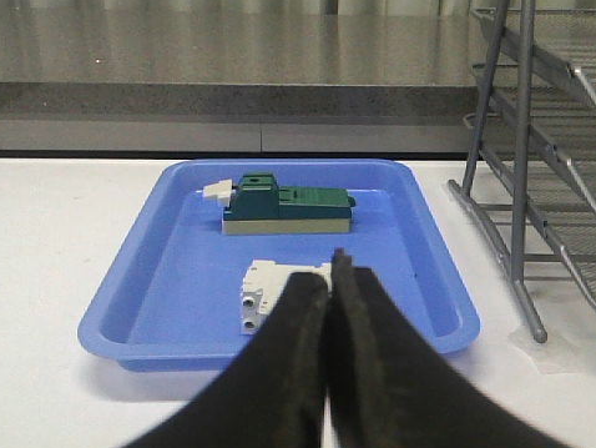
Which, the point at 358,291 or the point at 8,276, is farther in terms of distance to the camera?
the point at 8,276

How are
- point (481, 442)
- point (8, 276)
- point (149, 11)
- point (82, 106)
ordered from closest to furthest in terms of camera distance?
point (481, 442), point (8, 276), point (82, 106), point (149, 11)

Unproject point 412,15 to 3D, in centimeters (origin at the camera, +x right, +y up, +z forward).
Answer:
(22.8, 41.6, 118.6)

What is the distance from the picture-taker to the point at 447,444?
0.07 m

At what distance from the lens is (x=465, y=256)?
55.5 cm

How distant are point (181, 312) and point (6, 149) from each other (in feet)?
1.42

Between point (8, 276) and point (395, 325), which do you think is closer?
point (395, 325)

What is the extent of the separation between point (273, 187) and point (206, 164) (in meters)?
0.13

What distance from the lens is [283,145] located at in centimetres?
76.5

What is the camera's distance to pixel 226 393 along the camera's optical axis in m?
0.08

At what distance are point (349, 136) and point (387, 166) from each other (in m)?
0.10

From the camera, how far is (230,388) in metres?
0.08

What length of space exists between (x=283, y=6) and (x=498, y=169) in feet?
2.68

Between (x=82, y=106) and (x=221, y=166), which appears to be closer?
(x=221, y=166)

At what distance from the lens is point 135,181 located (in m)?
0.71

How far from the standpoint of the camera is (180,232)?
1.949 feet

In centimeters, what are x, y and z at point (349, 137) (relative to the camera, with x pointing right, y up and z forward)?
(6.5, 10.7, 75.6)

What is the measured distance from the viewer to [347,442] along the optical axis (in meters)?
0.09

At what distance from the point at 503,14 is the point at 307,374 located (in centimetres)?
50.0

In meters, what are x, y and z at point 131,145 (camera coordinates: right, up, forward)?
(-0.207, 0.099, 0.771)

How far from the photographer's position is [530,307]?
0.45 metres

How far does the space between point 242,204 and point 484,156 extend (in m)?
0.24

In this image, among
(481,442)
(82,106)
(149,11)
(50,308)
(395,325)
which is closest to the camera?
(481,442)
